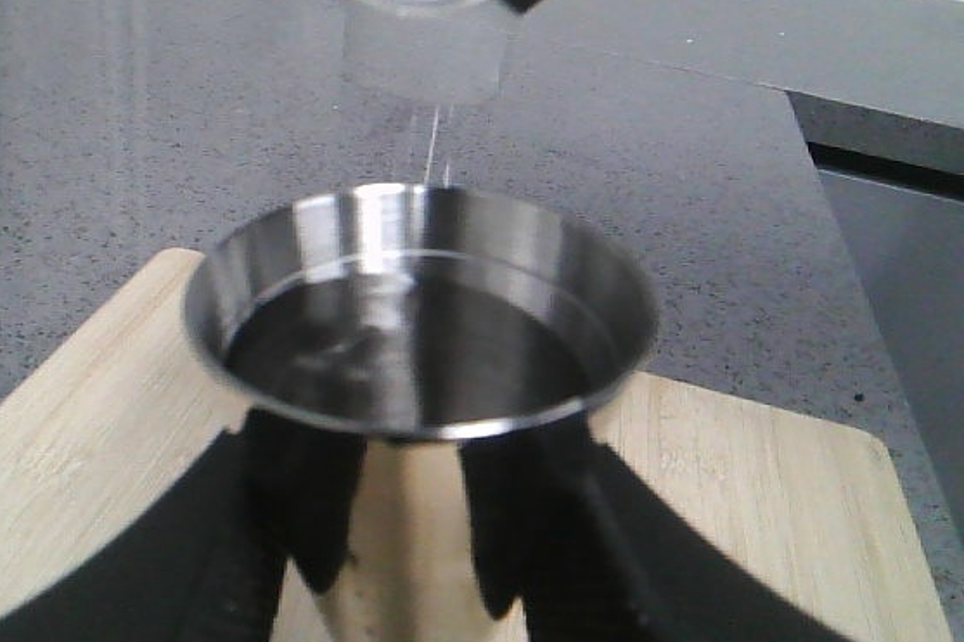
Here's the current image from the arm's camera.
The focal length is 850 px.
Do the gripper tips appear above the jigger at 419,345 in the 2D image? no
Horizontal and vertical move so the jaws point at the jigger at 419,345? right by 0.1 inches and up by 0.7 inches
